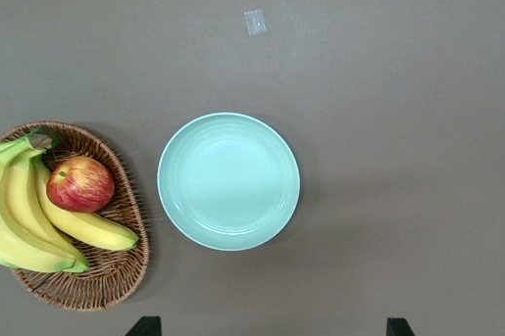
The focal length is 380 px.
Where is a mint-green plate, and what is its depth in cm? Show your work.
Position in the image: (228, 181)
Opposite edges: (157, 182), (300, 182)
Size in the image = 300 − 157 = 143 px
True size ≈ 19.9 cm
Depth = focal length × true size / size in the image = 380 × 19.9 / 143 = 52.9 cm
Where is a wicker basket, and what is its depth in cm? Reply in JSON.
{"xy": [93, 287], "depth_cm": 56.7}
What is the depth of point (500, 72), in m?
0.529
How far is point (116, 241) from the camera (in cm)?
51.9
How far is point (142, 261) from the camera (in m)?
0.545
